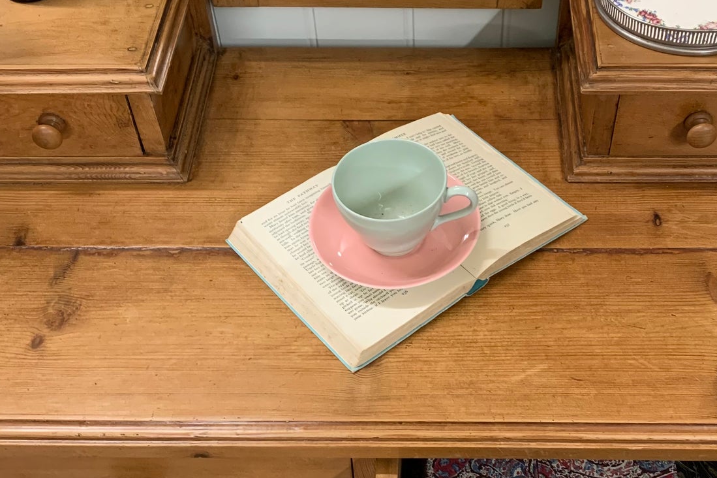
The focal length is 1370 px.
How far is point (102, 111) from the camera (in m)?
1.176
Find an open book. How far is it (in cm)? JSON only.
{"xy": [414, 306], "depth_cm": 110.5}
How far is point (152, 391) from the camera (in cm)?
107.3
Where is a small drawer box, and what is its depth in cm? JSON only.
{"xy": [687, 96], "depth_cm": 115.7}
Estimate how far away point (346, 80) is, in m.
1.300
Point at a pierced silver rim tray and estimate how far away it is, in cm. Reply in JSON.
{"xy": [686, 33], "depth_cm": 114.1}
